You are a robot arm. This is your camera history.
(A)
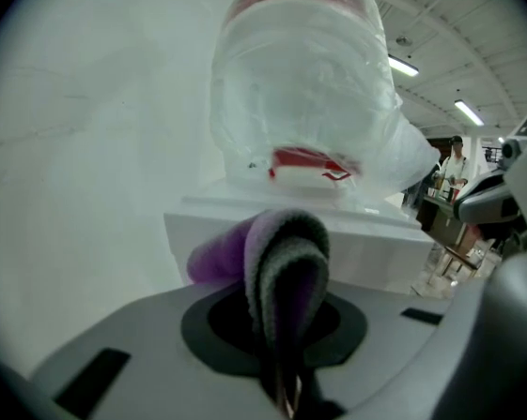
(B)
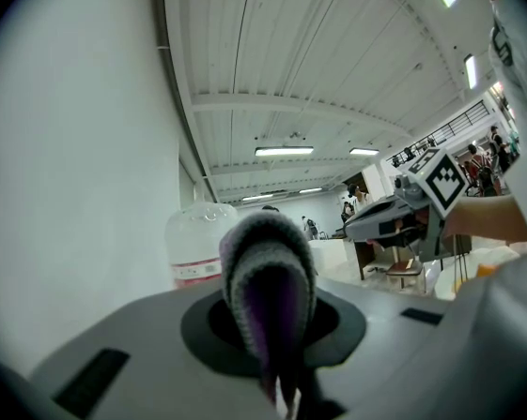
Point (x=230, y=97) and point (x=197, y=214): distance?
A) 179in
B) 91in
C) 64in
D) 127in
C) 64in
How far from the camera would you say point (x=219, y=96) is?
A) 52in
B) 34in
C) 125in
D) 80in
A) 52in
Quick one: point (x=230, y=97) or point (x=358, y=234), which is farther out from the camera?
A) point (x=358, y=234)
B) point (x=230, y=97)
B) point (x=230, y=97)
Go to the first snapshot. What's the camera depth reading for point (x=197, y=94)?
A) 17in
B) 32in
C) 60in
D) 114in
A) 17in
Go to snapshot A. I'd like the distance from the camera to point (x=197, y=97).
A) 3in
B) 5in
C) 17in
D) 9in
C) 17in
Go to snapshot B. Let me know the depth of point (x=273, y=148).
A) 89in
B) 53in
A) 89in
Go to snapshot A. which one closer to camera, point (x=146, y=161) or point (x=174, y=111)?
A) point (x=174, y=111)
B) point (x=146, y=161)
B) point (x=146, y=161)
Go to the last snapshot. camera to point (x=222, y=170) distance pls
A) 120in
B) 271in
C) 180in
A) 120in
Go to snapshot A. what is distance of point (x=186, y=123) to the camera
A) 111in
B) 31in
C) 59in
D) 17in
D) 17in
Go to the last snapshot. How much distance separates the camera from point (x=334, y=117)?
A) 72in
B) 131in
A) 72in
